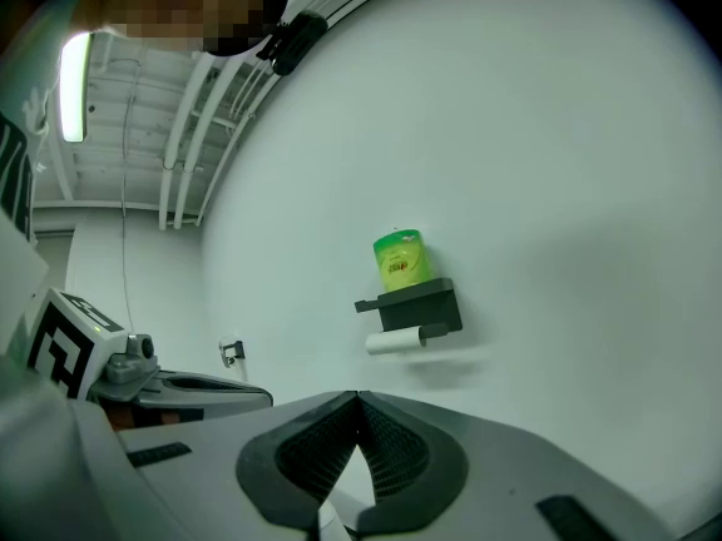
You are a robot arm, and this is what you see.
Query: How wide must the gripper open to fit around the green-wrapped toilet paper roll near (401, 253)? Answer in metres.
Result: 0.080 metres.
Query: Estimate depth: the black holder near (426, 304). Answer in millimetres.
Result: 360 millimetres.
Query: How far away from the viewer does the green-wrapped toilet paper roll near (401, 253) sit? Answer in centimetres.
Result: 29.7 centimetres.
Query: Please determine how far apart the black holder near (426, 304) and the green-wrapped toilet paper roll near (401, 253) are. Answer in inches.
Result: 4.9 inches.
